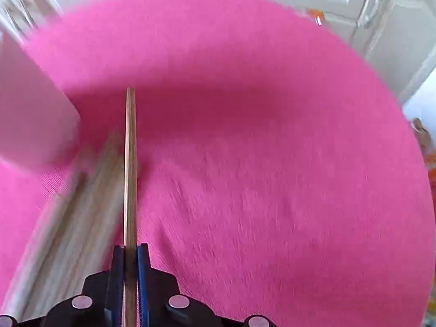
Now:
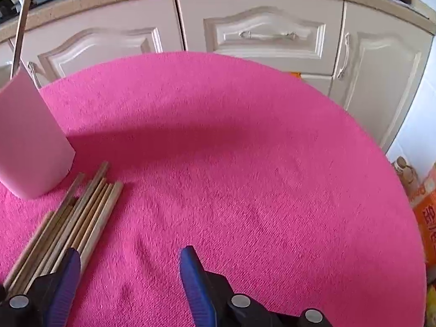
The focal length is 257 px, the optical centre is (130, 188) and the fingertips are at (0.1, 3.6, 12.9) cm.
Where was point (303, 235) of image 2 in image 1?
[332, 236]
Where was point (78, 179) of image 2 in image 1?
[84, 150]
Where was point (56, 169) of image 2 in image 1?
[58, 138]
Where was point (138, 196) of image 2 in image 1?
[158, 177]
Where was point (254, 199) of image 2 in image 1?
[288, 190]
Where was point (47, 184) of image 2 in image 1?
[49, 153]
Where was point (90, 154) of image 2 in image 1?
[97, 116]
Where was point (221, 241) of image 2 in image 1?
[250, 240]
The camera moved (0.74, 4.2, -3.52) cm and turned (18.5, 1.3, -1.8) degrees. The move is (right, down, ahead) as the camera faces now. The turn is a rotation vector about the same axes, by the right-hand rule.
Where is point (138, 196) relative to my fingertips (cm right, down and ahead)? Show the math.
In image 1: (158, 177)
Lens distortion: small
Corrected for the turn = (158, 177) rotated by (-18.5, -1.3, 1.8) degrees = (152, 263)
Shift in y = 263 - 196 = 67 px
Pixels from centre = 263 - 188 = 75 px
Depth = (focal length × move down - pixels from centre × move ahead) / shift = (257 × 4.2 - 75 × (-3.52)) / 67 = (1079.4 - (-264)) / 67 = 1343.4 / 67 = 20.1 cm
Right of the camera = (x - centre x) × depth / focal length = (138 - 130) × 20.1 / 257 = 0.6 cm
Down from the camera = (y - centre y) × depth / focal length = (196 - 188) × 20.1 / 257 = 0.6 cm
From the fingertips = (right, down, depth) - fingertips = (0.6, 0.6, 20.1) - (0.1, 3.6, 12.9) = (0.5, -3.0, 7.2) cm
If I closed now, would that point be between the fingertips? no
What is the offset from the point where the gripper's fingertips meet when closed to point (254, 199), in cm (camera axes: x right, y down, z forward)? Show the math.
In image 1: (288, 190)
Lens distortion: significant, but it mostly cancels in the depth
Corrected for the turn = (288, 190) rotated by (-18.5, -1.3, 1.8) degrees = (288, 281)
Shift in y = 281 - 199 = 82 px
Pixels from centre = 281 - 188 = 93 px
Depth = (focal length × move down - pixels from centre × move ahead) / shift = (257 × 4.2 - 93 × (-3.52)) / 82 = (1079.4 - (-327.36)) / 82 = 1406.76 / 82 = 17.2 cm
Right of the camera ≈ 9.1 cm
Down from the camera ≈ 0.8 cm
From the fingertips = (right, down, depth) - fingertips = (9.1, 0.8, 17.2) - (0.1, 3.6, 12.9) = (9.0, -2.8, 4.3) cm
If I closed now, would that point be between the fingertips? no
